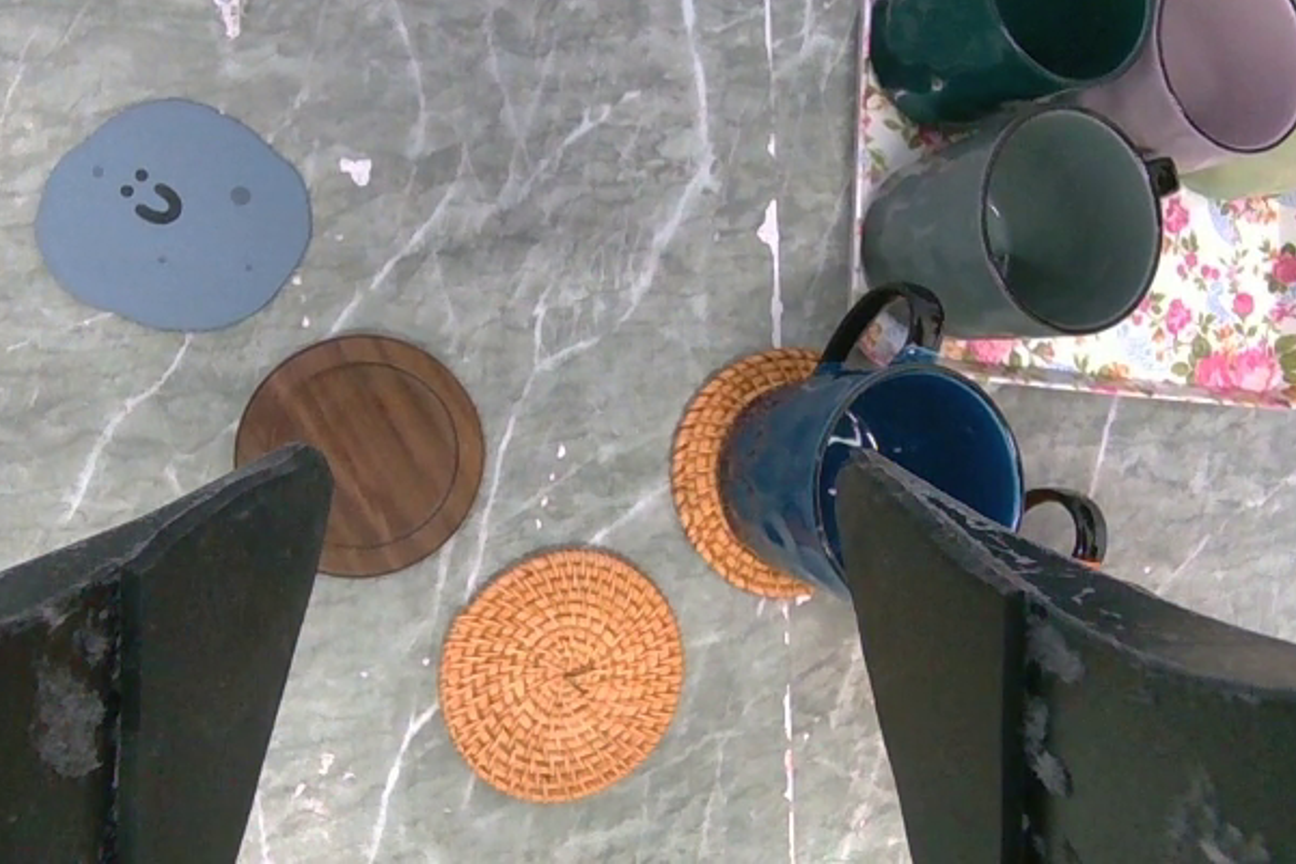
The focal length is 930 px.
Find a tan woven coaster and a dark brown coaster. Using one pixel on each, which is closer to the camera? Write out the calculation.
Tan woven coaster: pixel (714, 464), depth ≈ 39.5 cm
Dark brown coaster: pixel (361, 457), depth ≈ 34.6 cm
Compare the depths: 34.6 < 39.5
Answer: dark brown coaster
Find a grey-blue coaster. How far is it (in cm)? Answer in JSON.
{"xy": [173, 214], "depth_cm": 33.4}
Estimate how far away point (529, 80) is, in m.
0.383
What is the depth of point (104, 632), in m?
0.085
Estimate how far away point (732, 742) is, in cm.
39.5
